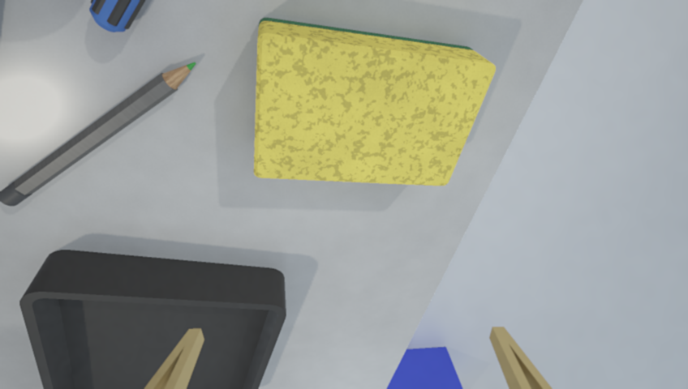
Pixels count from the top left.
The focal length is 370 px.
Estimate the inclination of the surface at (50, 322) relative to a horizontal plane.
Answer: 90°
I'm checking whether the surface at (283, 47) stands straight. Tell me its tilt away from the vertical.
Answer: 90°
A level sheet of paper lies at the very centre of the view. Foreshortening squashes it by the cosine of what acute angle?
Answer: 39°
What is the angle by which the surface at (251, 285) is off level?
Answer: 90°
